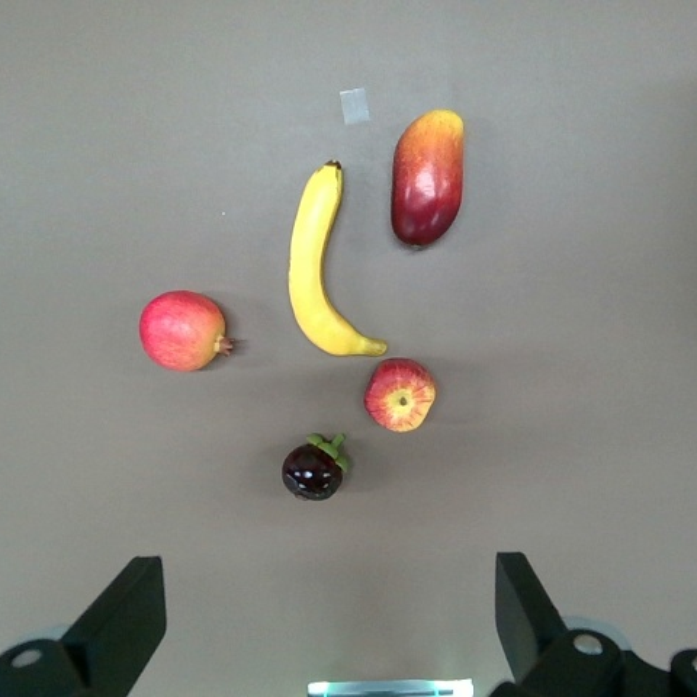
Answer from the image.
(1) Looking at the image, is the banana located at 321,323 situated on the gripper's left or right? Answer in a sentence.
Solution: To reach the banana located at 321,323, the hand has to go left.
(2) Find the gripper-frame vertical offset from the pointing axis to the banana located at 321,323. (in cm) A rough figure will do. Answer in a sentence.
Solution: The gripper's vertical error to the banana located at 321,323, expressed in its own frame, is 6 centimetres up.
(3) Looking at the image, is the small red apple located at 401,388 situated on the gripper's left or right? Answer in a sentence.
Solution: To reach the small red apple located at 401,388, the hand has to go right.
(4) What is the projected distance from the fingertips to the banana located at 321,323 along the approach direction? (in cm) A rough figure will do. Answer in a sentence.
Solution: The forward distance from the fingertips along the approach axis to the banana located at 321,323 is 38 centimetres.
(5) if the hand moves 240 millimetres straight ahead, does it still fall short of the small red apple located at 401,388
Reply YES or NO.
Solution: YES
